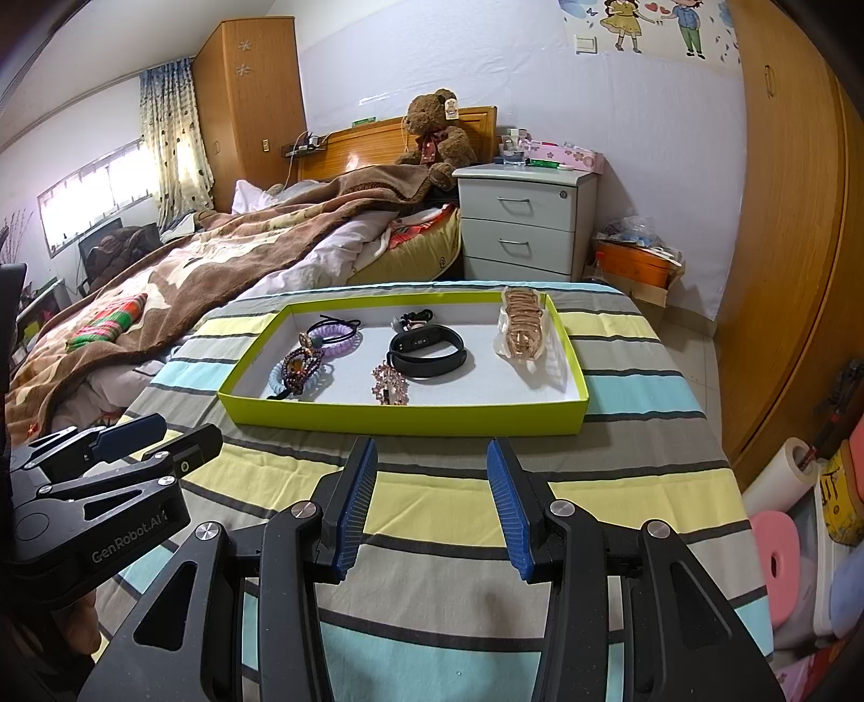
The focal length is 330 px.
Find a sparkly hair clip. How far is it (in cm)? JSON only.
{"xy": [388, 382], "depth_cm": 25.8}
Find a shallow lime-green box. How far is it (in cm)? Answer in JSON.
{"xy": [411, 417], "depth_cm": 21.2}
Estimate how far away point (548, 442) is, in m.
0.210
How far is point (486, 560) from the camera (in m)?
0.153
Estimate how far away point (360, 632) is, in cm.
12.4
